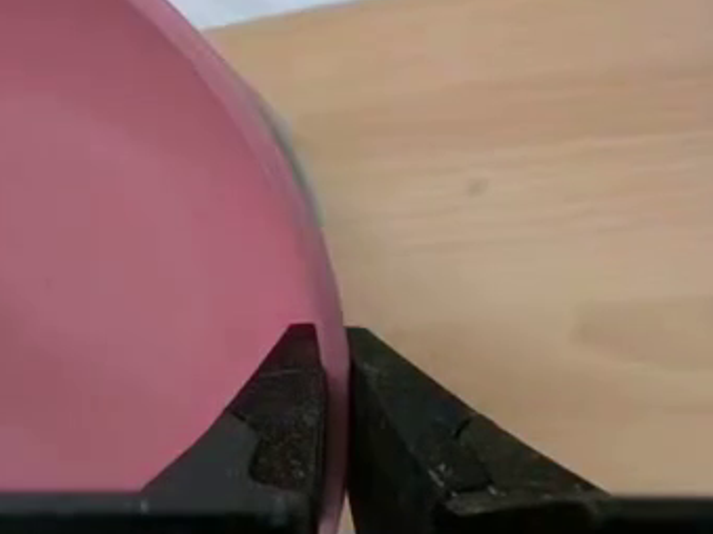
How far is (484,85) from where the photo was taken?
0.258 meters

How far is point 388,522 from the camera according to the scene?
0.075 m

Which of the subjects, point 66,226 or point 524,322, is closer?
point 66,226

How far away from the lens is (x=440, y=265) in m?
0.257

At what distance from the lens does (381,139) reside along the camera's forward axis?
26.2cm

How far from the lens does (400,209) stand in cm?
26.0

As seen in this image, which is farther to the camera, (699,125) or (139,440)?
(699,125)

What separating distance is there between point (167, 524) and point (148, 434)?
0.336 ft

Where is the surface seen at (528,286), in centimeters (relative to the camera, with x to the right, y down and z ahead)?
(6.0, 0.7, 25.4)

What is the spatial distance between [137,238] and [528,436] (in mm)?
177

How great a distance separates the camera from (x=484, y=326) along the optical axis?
25.5 cm

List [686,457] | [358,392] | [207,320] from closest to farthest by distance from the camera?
[358,392], [207,320], [686,457]

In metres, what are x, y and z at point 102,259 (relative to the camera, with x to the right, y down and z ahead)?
(-0.048, -0.001, 0.123)

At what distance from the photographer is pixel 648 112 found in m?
0.250

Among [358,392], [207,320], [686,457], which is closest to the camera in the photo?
[358,392]

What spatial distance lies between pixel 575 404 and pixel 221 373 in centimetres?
16.4

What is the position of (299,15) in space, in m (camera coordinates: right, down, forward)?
(-0.023, -0.101, 0.269)

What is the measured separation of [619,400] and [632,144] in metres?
0.089

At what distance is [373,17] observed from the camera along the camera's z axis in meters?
0.265

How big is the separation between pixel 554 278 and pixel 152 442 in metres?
0.167

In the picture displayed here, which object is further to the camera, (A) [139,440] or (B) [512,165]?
(B) [512,165]

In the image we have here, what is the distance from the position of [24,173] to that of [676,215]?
21.2cm

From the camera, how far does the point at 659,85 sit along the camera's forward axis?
0.250 m
